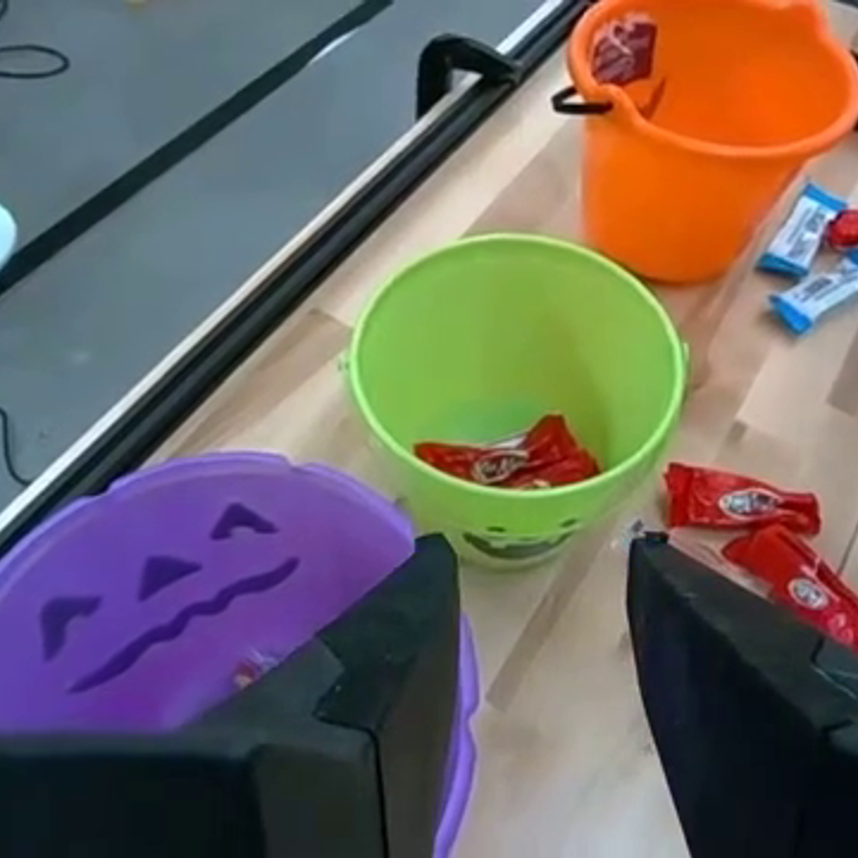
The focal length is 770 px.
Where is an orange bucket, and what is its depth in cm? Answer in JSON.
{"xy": [716, 94], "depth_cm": 52.1}
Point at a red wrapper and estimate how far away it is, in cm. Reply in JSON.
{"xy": [725, 501], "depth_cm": 41.9}
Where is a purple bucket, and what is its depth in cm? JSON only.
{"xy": [256, 515], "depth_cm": 31.4}
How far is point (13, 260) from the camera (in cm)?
161.3
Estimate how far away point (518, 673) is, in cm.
38.2
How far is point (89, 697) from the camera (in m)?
0.317
